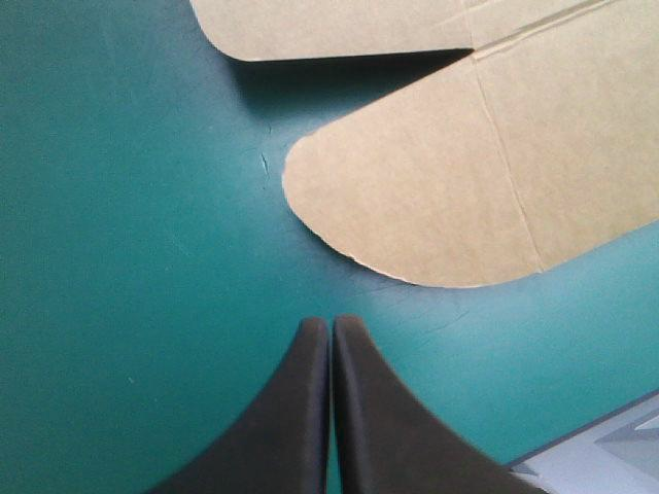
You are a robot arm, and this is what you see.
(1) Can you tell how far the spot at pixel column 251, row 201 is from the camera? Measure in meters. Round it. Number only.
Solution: 0.24
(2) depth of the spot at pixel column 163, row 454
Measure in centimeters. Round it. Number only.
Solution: 22
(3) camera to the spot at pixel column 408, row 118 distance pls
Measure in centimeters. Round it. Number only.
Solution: 22
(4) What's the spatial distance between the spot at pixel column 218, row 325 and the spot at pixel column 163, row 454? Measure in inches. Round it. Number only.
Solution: 2
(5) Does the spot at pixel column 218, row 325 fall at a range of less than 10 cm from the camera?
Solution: no
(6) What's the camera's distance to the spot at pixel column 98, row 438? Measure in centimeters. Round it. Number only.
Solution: 22
